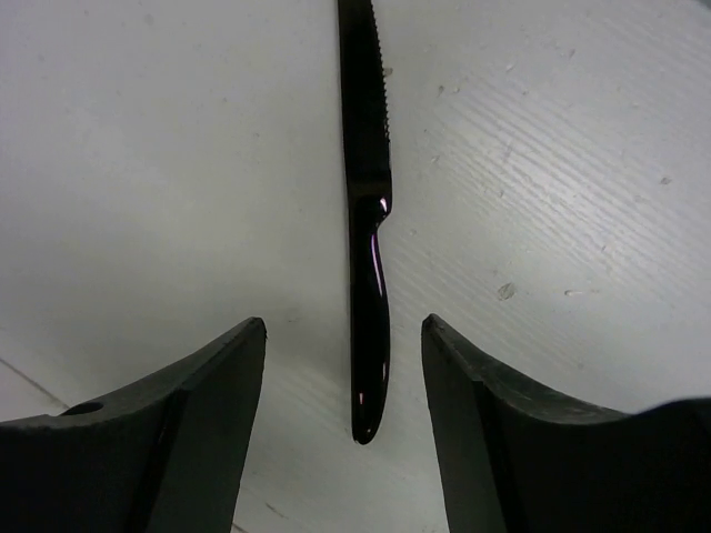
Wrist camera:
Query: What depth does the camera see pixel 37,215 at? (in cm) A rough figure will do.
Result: roughly 20 centimeters
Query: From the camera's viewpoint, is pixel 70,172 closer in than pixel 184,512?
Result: no
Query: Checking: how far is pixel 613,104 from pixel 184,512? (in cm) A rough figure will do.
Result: roughly 21 centimeters
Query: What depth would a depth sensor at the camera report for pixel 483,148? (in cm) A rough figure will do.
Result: roughly 19 centimeters
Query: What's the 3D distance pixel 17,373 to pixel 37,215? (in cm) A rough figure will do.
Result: roughly 7 centimeters
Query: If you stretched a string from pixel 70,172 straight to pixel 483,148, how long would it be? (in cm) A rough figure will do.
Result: roughly 18 centimeters
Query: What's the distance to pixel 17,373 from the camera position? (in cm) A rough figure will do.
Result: roughly 20 centimeters
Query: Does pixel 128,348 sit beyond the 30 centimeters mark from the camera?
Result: no
